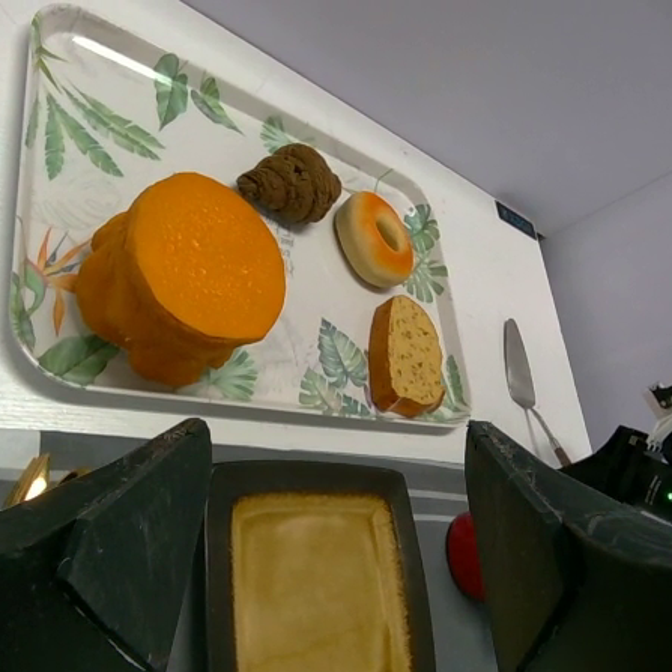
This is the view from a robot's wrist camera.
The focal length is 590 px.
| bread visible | Yes |
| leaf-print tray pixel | (53,90) |
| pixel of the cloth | No cloth in view |
